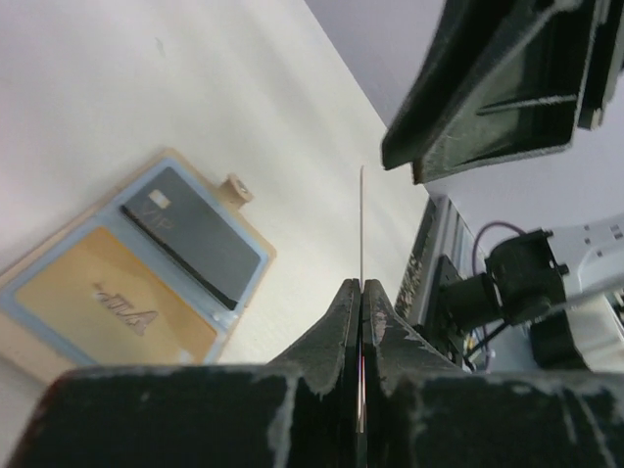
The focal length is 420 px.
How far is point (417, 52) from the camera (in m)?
0.676
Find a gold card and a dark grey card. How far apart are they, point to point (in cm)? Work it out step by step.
Gold card: pixel (97, 296), depth ~ 19.6 cm
Dark grey card: pixel (167, 209), depth ~ 24.9 cm
Difference in the image plane ~ 4.4 cm
Depth difference = 24.9 - 19.6 = 5.3 cm
Total distance = sqrt(difference in the image plane**2 + depth difference**2) = sqrt(4.4**2 + 5.3**2) = 6.9 cm
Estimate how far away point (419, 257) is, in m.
0.557
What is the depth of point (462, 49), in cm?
18.6
